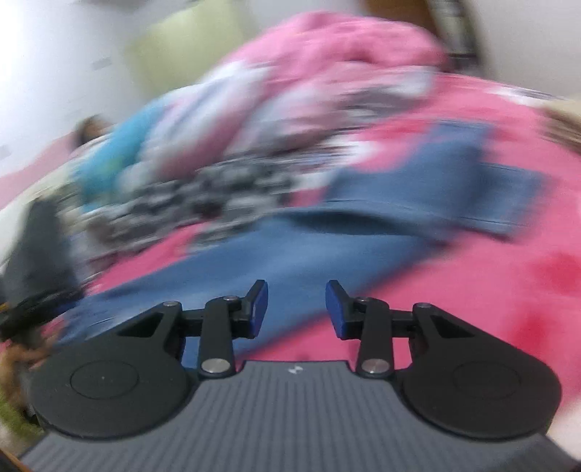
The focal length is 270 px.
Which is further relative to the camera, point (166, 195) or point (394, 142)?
point (166, 195)

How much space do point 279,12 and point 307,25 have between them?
5.698ft

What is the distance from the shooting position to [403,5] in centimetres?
171.3

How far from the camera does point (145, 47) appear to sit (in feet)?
5.91

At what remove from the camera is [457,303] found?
0.545 ft

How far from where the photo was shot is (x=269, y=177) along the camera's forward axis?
1.682 ft

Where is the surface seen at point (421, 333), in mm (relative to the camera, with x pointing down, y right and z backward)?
(33, 38, -72)

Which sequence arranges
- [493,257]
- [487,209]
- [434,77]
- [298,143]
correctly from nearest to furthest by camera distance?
[493,257] → [487,209] → [298,143] → [434,77]

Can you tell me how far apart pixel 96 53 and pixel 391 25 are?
2272 millimetres

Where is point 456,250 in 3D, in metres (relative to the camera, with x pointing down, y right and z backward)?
(0.022, 0.140, -0.207)

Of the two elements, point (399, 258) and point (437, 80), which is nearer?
point (399, 258)

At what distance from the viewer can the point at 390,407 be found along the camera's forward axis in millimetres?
42

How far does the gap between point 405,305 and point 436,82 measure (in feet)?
2.83

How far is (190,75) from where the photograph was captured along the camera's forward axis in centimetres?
196.1

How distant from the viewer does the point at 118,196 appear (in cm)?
74.3

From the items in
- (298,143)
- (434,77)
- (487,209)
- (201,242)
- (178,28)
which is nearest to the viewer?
(487,209)

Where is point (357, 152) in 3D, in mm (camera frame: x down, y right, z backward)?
(-140, 119, -501)

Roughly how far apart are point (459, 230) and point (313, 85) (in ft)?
1.70

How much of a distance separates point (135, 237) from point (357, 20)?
1162 millimetres

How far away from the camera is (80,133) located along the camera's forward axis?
1.14 meters

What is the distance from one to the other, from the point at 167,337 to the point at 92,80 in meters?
2.39

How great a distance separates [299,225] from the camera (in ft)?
0.92

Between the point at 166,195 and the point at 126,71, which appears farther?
the point at 126,71
